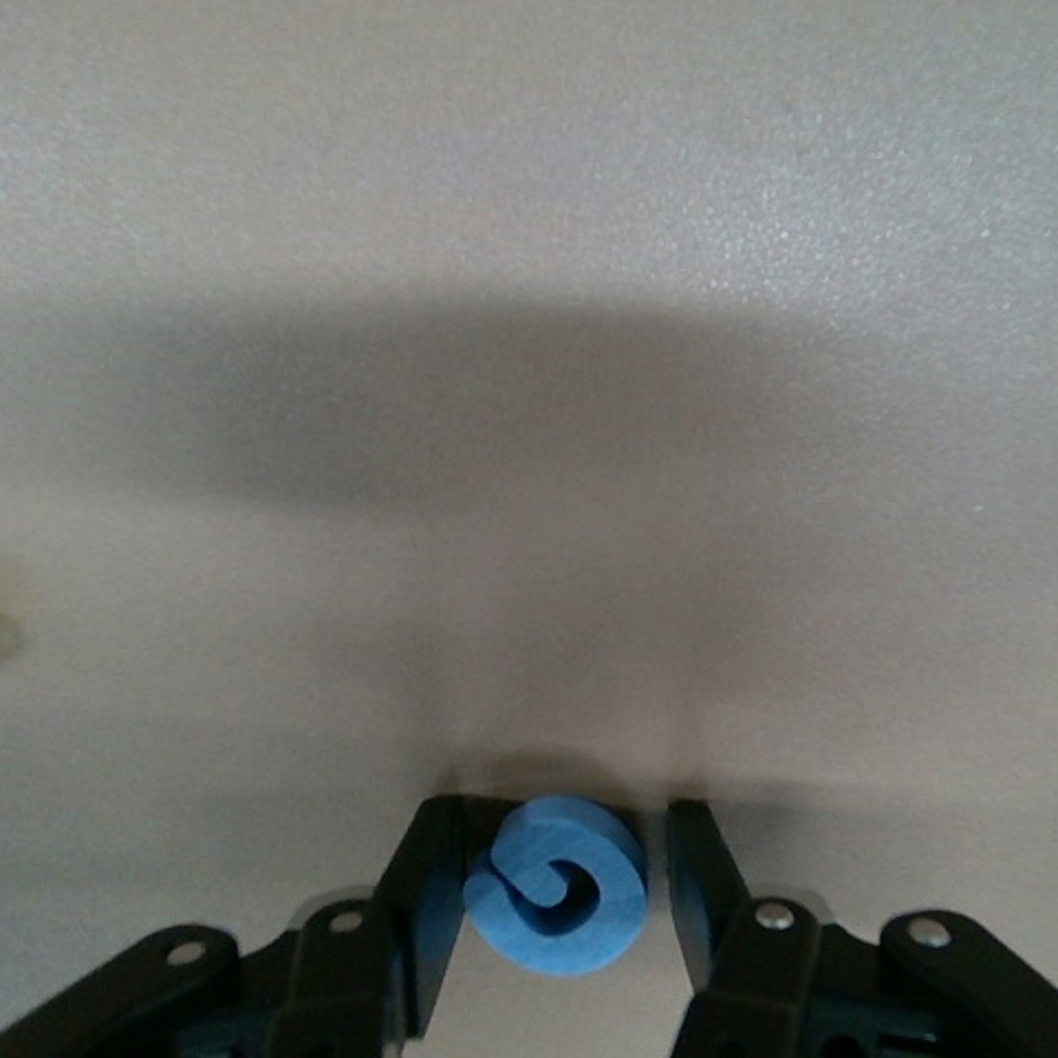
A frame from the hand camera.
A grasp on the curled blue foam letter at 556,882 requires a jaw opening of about 3.0 cm.
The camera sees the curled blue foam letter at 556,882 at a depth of 14.9 cm.
